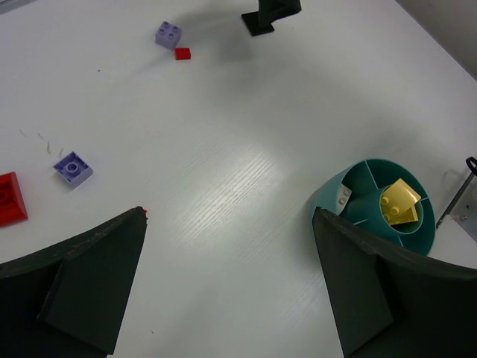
[INFO] the red lego near (x=12, y=205) left/right of gripper: left
[INFO] the yellow lego near (x=399, y=197) horizontal side vs hand: right
[INFO] the red lego near (x=12, y=205) offset from fingertips along pointing direction: 115 mm
